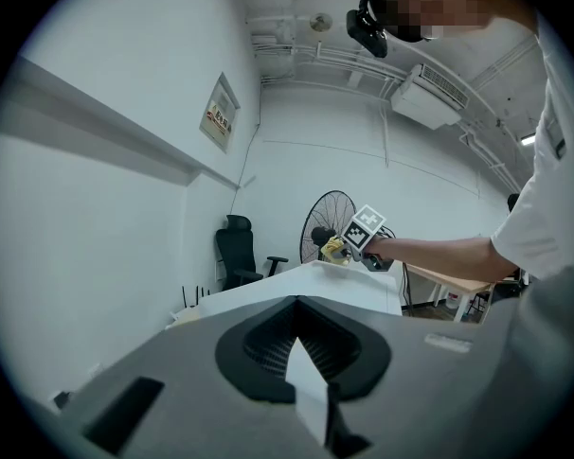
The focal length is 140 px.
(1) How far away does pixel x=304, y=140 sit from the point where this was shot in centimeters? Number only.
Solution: 153
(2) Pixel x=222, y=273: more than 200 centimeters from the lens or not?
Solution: No.
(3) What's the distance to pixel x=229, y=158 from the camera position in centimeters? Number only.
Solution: 117
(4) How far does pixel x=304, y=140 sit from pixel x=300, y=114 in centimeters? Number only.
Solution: 39
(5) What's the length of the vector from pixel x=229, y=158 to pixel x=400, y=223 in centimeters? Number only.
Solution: 210
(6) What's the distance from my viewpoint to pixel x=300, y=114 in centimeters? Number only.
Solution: 151
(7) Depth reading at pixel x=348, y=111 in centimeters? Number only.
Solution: 147
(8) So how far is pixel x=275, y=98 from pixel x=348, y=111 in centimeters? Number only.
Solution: 99
